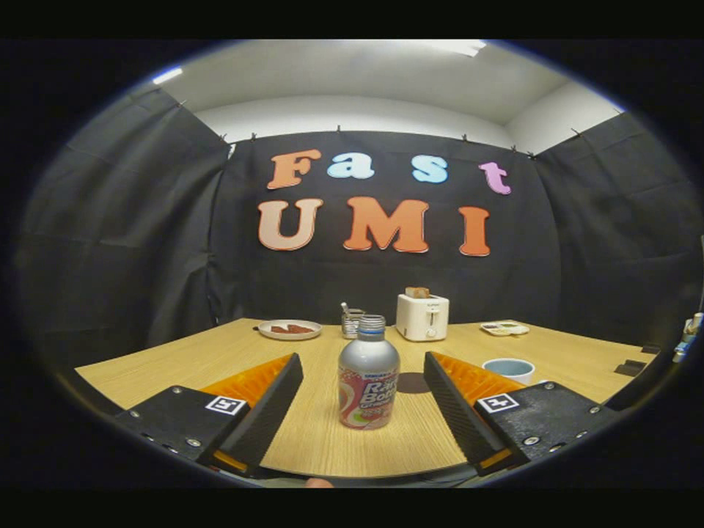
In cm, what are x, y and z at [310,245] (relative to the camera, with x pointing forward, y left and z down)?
(94.3, 16.5, -8.6)

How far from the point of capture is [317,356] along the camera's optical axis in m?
0.479

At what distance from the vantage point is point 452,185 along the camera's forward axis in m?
0.914

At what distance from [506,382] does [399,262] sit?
0.839m

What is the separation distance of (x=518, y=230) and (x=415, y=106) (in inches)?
47.07

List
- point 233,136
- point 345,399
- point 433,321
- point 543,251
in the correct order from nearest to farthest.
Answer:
point 345,399 < point 433,321 < point 543,251 < point 233,136

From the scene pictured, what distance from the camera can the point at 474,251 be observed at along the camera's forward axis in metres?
0.886

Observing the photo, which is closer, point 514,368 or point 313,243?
point 514,368

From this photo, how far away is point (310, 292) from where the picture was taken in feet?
3.061

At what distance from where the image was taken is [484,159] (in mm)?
913

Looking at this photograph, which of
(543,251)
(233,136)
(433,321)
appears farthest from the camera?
(233,136)

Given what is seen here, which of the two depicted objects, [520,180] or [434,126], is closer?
[520,180]

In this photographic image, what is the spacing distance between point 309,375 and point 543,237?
1139 millimetres

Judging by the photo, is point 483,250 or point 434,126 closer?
point 483,250

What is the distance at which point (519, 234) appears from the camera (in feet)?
2.853

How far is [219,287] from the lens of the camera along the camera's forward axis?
0.914 metres

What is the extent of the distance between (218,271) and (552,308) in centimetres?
154.0

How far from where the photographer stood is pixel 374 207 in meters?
0.932

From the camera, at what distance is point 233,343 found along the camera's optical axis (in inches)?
20.66

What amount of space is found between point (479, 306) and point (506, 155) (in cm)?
87.1

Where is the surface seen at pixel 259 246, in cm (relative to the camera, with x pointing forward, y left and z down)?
(95.9, 38.7, -8.6)

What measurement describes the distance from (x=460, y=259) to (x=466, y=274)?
7.3 centimetres

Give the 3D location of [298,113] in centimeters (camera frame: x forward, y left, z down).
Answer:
(125.9, 35.8, -114.6)
